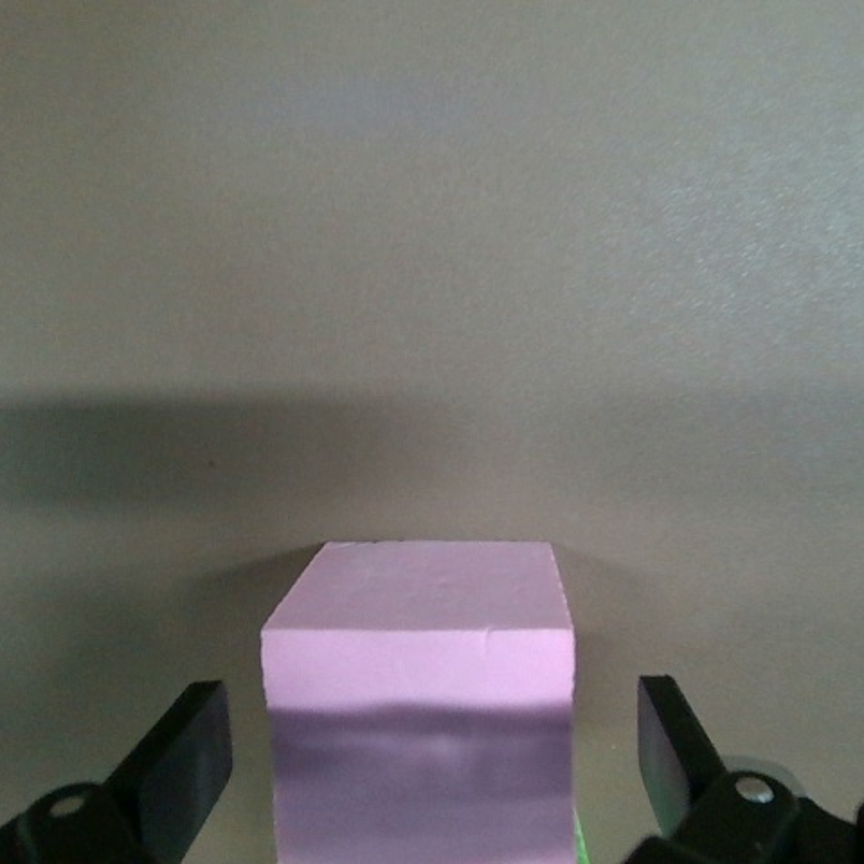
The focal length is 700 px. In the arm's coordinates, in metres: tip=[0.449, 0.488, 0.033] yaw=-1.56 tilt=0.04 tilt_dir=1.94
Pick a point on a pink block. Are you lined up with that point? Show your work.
Pink block: at (420, 693)
Where the gripper would land: (435, 688)
Error right in the picture ≈ 0.000 m
Error up in the picture ≈ 0.014 m
Picture right, in the arm's axes = (cos(yaw), sin(yaw)) = (cos(-1.56), sin(-1.56)) = (0.011, -1.000)
Picture up, in the arm's axes = (-sin(yaw), cos(yaw)) = (1.000, 0.011)
Move = error right · picture right + error up · picture up = 0.000 · (0.011, -1.000) + 0.014 · (1.000, 0.011) = (0.014, 0.000) m
New position = tip + move = (0.449, 0.488) + (0.014, 0.000) = (0.463, 0.488) m
Length of the move = √(0.014² + 0.000²) = 0.014 m
Lined up (within 0.02 m)? 0.014 < 0.02, so yes
